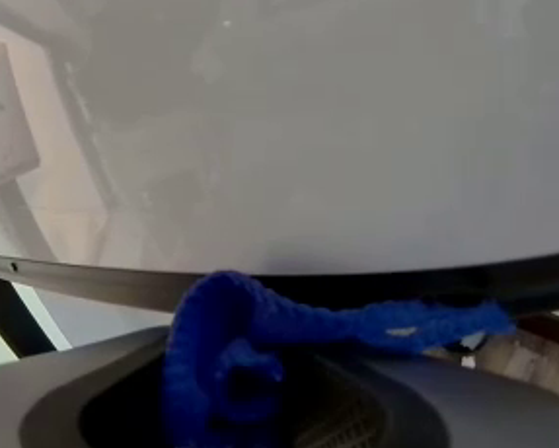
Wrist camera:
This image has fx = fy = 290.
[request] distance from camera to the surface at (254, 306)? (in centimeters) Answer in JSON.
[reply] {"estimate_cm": 9.8}
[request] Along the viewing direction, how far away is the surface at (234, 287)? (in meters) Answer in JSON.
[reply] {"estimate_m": 0.096}
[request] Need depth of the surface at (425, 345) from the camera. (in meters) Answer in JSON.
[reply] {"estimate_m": 0.092}
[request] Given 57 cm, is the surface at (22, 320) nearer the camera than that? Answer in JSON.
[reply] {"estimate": true}
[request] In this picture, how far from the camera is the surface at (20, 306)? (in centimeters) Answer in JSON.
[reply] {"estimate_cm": 22.8}
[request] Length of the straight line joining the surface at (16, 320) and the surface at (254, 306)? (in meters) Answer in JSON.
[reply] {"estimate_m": 0.290}
